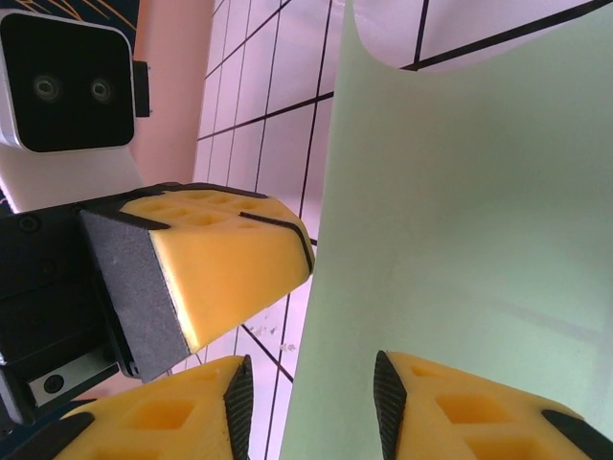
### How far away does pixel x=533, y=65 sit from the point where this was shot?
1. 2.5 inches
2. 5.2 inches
2.

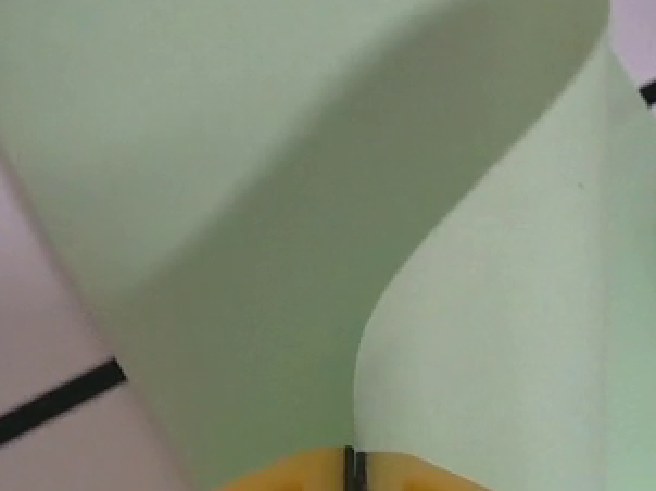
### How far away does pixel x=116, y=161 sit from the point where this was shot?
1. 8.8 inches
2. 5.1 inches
2.

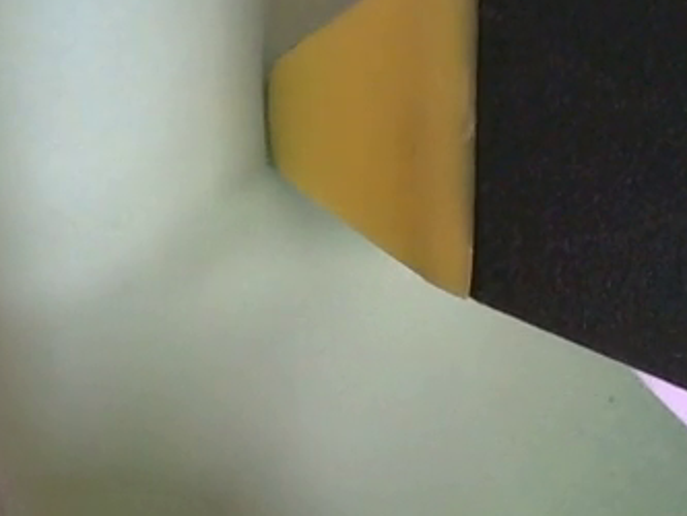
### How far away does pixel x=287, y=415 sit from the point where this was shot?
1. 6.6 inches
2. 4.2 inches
2.

